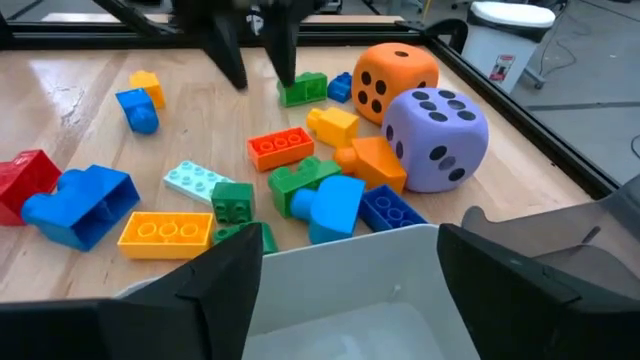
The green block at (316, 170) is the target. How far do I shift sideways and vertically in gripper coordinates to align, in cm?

left by 1.5; down by 3.8

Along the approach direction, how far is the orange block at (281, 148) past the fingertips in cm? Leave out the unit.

22.9

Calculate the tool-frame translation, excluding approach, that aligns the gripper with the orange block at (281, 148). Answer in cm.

left by 5.2; down by 3.0

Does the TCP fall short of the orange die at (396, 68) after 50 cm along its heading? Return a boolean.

false

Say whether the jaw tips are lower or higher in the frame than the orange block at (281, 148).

lower

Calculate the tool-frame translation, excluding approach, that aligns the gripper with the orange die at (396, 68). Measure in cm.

right by 7.3; up by 4.8

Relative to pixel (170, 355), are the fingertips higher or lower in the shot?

higher

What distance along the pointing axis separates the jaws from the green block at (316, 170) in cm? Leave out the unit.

18.4

